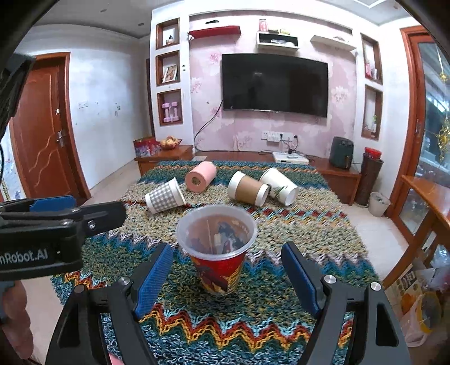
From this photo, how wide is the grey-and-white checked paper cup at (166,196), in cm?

In reality, the grey-and-white checked paper cup at (166,196) is 5.8 cm wide.

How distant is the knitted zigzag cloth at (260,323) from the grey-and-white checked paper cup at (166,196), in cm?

Measured in 3D, the distance from the grey-and-white checked paper cup at (166,196) to the knitted zigzag cloth at (260,323) is 31.3 cm.

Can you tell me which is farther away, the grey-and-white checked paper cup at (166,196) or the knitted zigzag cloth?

Of the two, the grey-and-white checked paper cup at (166,196) and the knitted zigzag cloth, the farther is the grey-and-white checked paper cup.

